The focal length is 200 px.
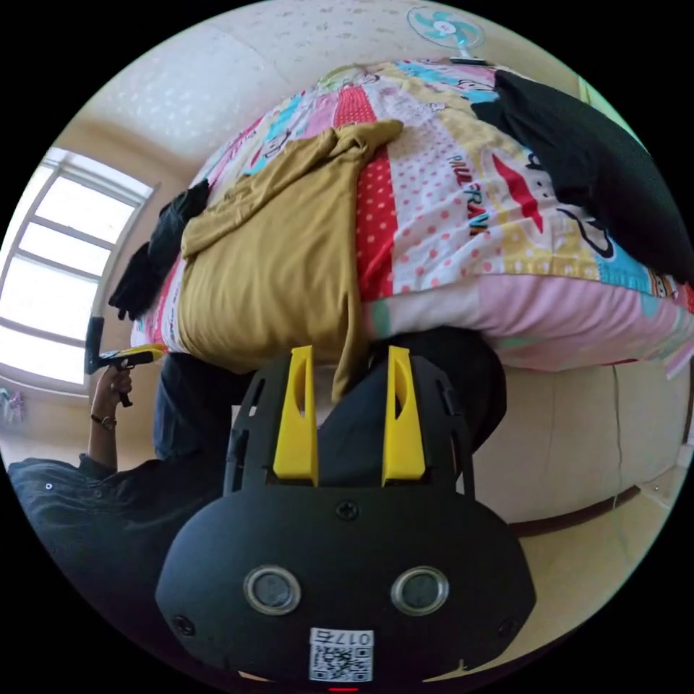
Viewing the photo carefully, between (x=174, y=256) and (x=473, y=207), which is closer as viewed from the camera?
(x=473, y=207)

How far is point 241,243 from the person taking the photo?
0.975 feet

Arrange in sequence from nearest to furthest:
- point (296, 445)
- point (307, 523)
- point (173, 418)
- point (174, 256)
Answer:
point (307, 523) → point (296, 445) → point (173, 418) → point (174, 256)

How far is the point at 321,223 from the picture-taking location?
0.217 meters

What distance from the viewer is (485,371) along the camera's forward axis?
0.571ft

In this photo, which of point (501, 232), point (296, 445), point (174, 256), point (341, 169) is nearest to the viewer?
point (296, 445)

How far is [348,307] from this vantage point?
0.657 feet

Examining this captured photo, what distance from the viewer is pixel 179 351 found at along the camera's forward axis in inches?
16.65

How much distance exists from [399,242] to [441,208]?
0.061 metres

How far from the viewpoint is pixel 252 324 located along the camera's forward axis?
0.879 feet

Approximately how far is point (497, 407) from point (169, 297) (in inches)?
30.49

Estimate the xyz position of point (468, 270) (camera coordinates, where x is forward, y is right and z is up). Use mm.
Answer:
(155, 112, 74)

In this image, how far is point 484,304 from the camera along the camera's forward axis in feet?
0.522

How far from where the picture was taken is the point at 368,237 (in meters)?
0.199

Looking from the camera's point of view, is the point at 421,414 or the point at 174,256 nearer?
the point at 421,414

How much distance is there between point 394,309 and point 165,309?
64.7 centimetres

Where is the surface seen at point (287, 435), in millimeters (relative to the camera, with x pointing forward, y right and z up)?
(69, -21, -30)

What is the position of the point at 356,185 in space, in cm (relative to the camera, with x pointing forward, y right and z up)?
(21.9, 1.5, 22.6)

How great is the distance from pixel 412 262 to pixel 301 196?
20.8 centimetres

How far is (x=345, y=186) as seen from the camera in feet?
0.701

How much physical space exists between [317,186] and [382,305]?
0.210 m

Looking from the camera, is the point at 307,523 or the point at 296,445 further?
the point at 296,445

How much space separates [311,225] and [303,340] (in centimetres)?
14.6
